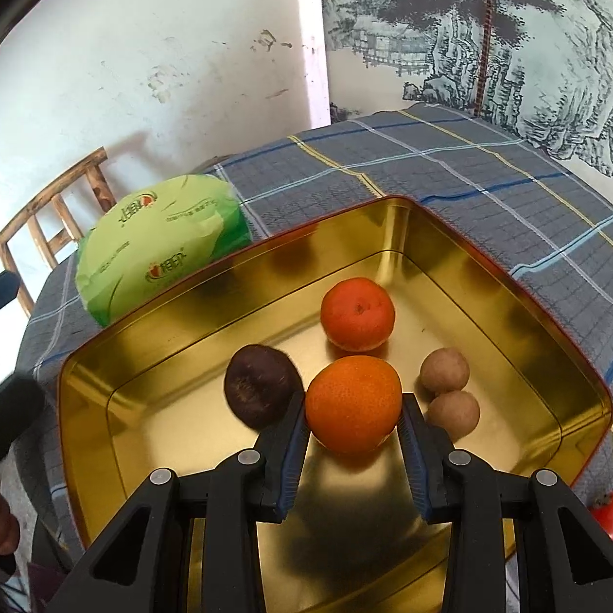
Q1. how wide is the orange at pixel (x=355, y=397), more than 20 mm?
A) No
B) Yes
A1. B

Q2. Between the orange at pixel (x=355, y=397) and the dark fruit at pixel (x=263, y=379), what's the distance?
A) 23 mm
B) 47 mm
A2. B

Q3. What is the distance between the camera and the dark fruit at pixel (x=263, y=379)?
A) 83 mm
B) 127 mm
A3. B

